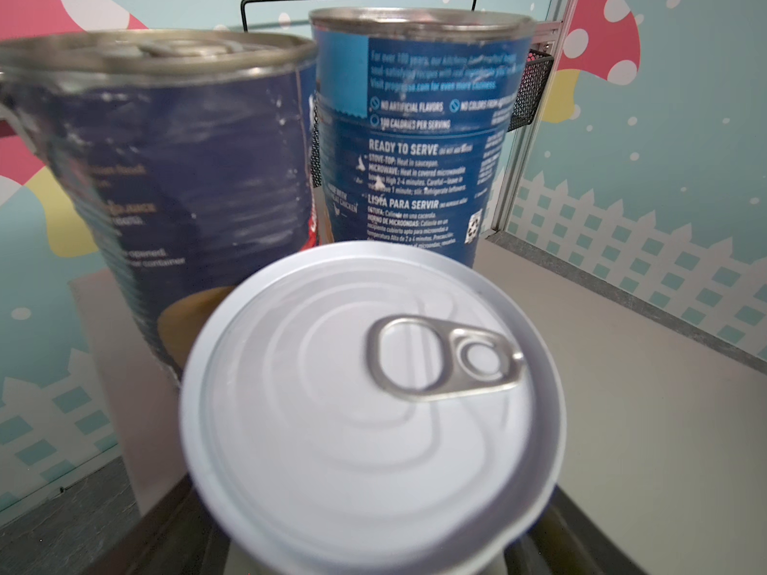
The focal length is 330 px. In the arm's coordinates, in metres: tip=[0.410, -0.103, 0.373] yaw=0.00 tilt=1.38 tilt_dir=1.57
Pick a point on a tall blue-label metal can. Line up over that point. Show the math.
Tall blue-label metal can: pixel (163, 120)
Going straight down, the gripper lands at: (362, 462)
Offset right in the image ≈ -0.039 m
Offset up in the image ≈ 0.025 m
Image right, in the arm's axes = (cos(yaw), sin(yaw)) = (cos(0.00), sin(0.00)) = (1.000, 0.000)
Image up, in the arm's axes = (-sin(yaw), cos(yaw)) = (0.000, 1.000)
Move = offset right × image right + offset up × image up = -0.039 × (1.000, 0.000) + 0.025 × (0.000, 1.000) = (-0.039, 0.025) m
New position = tip + move = (0.410, -0.103) + (-0.039, 0.025) = (0.371, -0.078) m
Distance to move = √((-0.039)² + 0.025²) = 0.046 m
Lined up before the move (within 0.02 m)? 0.046 ≥ 0.02, so no
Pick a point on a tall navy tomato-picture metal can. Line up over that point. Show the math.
Tall navy tomato-picture metal can: pixel (418, 72)
Going straight down, the gripper lands at: (362, 462)
Offset right in the image ≈ 0.019 m
Offset up in the image ≈ 0.070 m
Image right, in the arm's axes = (cos(yaw), sin(yaw)) = (cos(0.00), sin(0.00)) = (1.000, 0.000)
Image up, in the arm's axes = (-sin(yaw), cos(yaw)) = (0.000, 1.000)
Move = offset right × image right + offset up × image up = 0.019 × (1.000, 0.000) + 0.070 × (0.000, 1.000) = (0.019, 0.070) m
New position = tip + move = (0.410, -0.103) + (0.019, 0.070) = (0.429, -0.033) m
Distance to move = √(0.019² + 0.070²) = 0.073 m
Lined up before the move (within 0.02 m)? 0.073 ≥ 0.02, so no
